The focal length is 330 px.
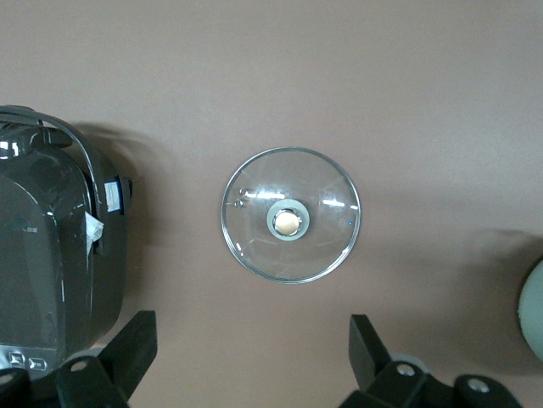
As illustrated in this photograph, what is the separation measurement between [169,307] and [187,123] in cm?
34.0

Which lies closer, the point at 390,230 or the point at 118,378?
the point at 118,378

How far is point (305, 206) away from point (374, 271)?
0.168 metres

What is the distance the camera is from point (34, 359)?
438mm

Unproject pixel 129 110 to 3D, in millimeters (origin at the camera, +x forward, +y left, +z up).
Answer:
(572, 253, 171)

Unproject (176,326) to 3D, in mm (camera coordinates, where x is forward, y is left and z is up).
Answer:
(623, 185, -226)

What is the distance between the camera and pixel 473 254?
0.561 meters

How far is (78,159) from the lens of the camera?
476 millimetres

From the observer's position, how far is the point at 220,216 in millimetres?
587

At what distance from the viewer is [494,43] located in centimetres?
51.5

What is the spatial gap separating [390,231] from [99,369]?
53.1 centimetres

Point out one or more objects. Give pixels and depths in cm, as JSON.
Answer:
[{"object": "lid", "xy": [291, 214], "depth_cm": 51.5}]

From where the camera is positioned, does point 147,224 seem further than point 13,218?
Yes

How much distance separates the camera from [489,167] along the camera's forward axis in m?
0.540

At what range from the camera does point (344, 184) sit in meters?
0.562

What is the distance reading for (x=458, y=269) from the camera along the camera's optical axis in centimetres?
56.7

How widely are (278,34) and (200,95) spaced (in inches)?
6.46

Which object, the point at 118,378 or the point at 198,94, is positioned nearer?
the point at 118,378
